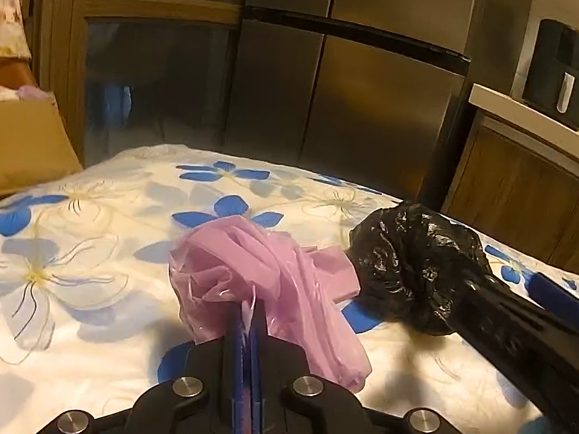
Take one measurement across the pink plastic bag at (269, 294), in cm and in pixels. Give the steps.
Actual span ≈ 7.0 cm
Edges: (169, 263), (344, 318)
Span in the image = √((344 − 169)² + (318 − 263)²) = 183 px
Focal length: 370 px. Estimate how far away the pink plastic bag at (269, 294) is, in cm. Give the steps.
Depth = focal length × actual span ÷ span in the image = 370 × 7.0 ÷ 183 = 14.2 cm
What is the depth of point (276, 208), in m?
0.34
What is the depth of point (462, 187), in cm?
80.7
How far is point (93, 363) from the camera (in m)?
0.16
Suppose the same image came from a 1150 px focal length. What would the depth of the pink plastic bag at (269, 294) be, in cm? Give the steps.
Depth = focal length × actual span ÷ span in the image = 1150 × 7.0 ÷ 183 = 44.0 cm
